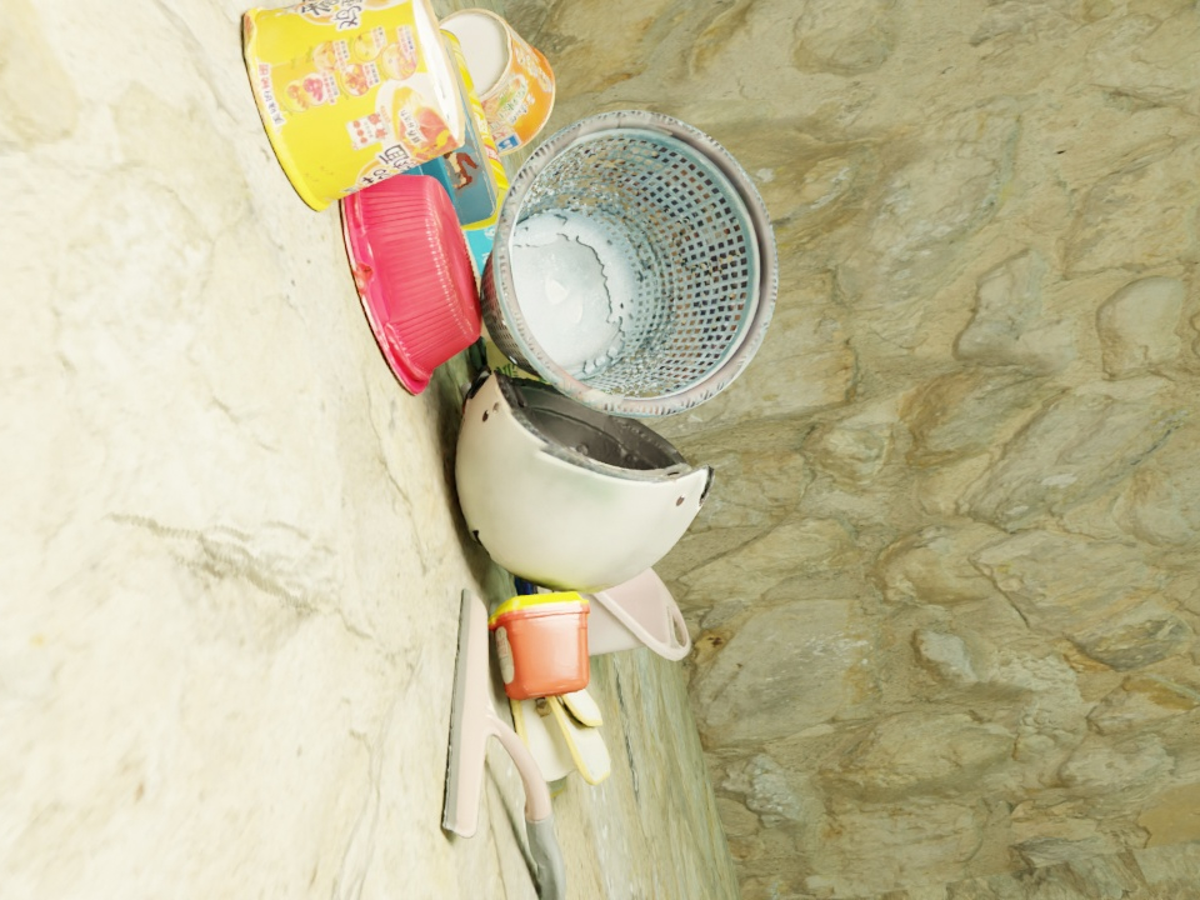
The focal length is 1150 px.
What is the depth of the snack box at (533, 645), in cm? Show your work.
Endpoints: (538, 593), (538, 699)
Physical size ~ 8.6 cm
Apparent size = 699 - 593 = 106 px
Depth = focal length * physical size / apparent size = 1150 * 8.6 / 106 = 93.3 cm
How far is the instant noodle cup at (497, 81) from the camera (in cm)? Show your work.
Endpoints: (464, 9), (527, 144)
Physical size ~ 17.4 cm
Apparent size = sqrt((527 - 464)**2 + (144 - 9)**2) = 149 px
Depth = focal length * physical size / apparent size = 1150 * 17.4 / 149 = 134.3 cm
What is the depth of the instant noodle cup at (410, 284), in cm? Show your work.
Endpoints: (358, 191), (423, 390)
Physical size ~ 16.7 cm
Apparent size = sqrt((423 - 358)**2 + (390 - 191)**2) = 209 px
Depth = focal length * physical size / apparent size = 1150 * 16.7 / 209 = 91.9 cm
